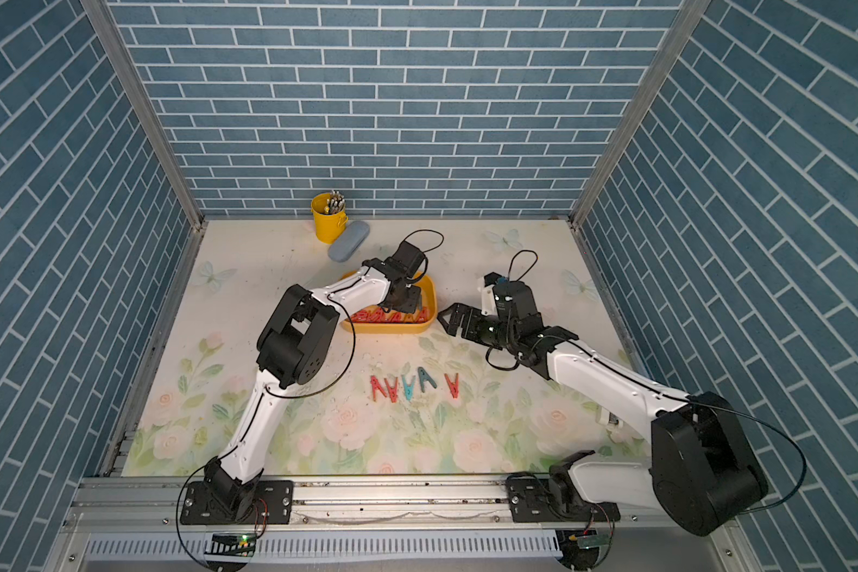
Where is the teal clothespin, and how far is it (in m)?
(424, 377), 0.906 m
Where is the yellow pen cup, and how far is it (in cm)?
(330, 219), 110.4 cm
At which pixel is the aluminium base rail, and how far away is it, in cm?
(454, 523), 73.6 cm
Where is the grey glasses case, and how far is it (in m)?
(347, 244), 1.122 m
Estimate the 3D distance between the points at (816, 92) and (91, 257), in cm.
127.2
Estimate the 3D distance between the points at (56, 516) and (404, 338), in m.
0.74
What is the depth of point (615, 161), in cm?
108.5
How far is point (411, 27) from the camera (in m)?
0.84
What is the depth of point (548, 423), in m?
0.85
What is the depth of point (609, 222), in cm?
112.4
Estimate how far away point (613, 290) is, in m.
1.10
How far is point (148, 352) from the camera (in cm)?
100.0
